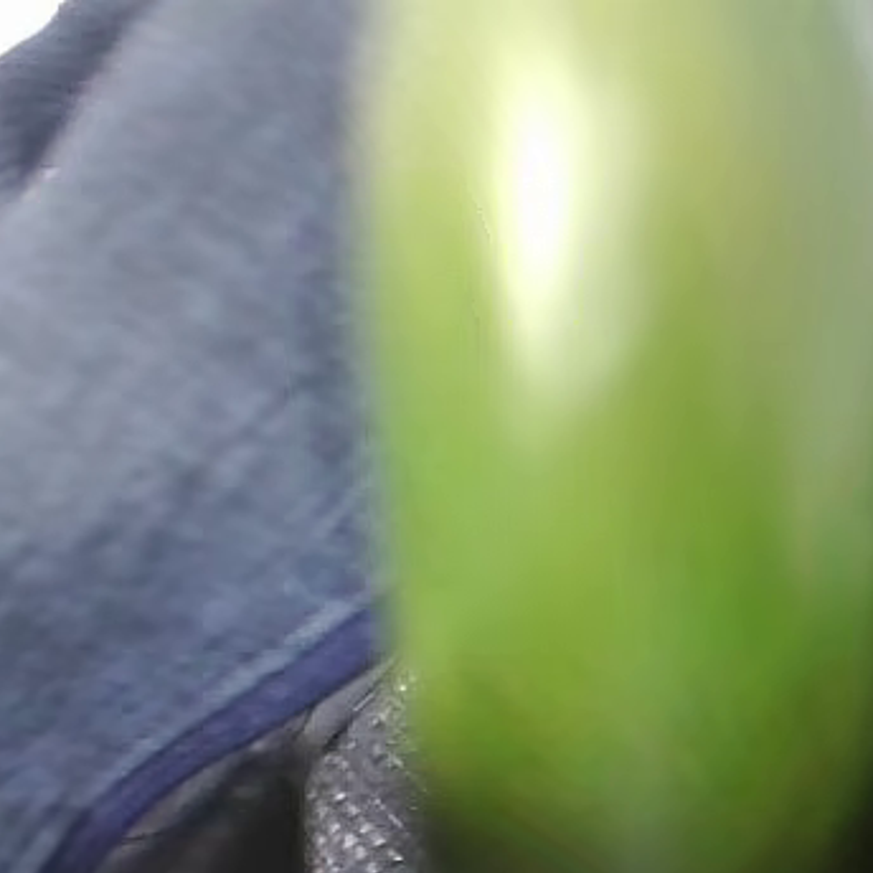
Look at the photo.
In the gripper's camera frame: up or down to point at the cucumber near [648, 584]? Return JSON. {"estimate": "up"}
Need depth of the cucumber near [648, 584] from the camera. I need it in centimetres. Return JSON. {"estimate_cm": 8.5}
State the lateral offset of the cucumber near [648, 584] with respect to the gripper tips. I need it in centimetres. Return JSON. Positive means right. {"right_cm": 0.3}
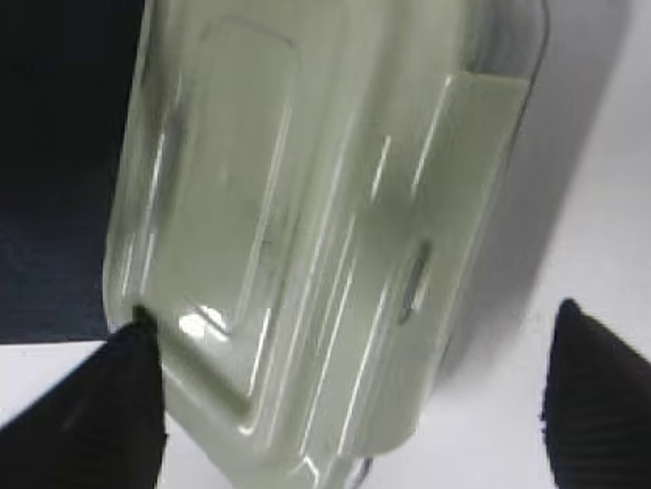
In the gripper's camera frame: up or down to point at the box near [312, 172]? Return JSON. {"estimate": "up"}
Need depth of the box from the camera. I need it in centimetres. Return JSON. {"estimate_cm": 15.6}
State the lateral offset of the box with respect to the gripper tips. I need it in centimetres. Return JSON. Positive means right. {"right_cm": -0.7}
